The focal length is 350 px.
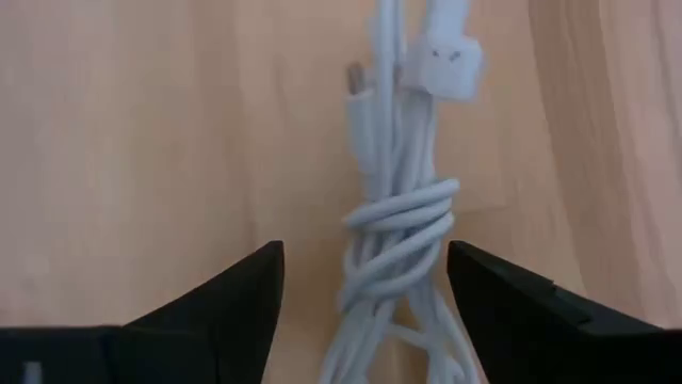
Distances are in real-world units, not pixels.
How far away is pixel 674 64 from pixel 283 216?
0.525 feet

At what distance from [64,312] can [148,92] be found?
7.9 cm

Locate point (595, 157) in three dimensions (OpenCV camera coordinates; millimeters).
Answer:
(97, -14, 129)

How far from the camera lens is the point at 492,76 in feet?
0.420

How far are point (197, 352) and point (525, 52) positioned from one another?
143 mm

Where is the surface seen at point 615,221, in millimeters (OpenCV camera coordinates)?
(104, 10, 128)

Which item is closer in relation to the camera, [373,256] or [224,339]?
[224,339]

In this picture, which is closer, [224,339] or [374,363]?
[224,339]

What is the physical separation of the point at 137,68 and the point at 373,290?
11.0cm

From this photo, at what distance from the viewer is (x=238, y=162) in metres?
0.120

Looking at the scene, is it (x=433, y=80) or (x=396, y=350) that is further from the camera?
(x=396, y=350)

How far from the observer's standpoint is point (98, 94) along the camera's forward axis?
0.119 meters

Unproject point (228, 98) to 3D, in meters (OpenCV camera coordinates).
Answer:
(-0.038, -0.033, 0.121)

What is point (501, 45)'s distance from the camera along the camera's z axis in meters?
0.129

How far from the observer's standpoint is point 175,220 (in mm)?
118

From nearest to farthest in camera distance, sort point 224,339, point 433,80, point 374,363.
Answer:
point 224,339 → point 433,80 → point 374,363

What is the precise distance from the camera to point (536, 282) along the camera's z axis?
0.248ft

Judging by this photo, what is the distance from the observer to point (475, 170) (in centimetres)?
12.5

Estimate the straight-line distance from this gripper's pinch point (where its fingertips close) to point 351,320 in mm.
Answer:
24

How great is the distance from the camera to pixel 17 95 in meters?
0.117

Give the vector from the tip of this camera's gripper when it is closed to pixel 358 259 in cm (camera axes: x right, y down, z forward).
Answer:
(-0.4, 0.3, 0.3)

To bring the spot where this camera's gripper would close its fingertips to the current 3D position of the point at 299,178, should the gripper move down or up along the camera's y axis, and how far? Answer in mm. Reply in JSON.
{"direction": "up", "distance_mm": 24}

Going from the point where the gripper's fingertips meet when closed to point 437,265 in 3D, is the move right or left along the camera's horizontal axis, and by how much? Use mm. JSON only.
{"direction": "right", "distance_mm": 25}

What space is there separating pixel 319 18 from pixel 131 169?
0.278 feet

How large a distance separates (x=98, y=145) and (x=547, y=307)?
138 mm

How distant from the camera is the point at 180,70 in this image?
0.121m

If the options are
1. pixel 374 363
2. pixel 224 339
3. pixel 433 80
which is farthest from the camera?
pixel 374 363
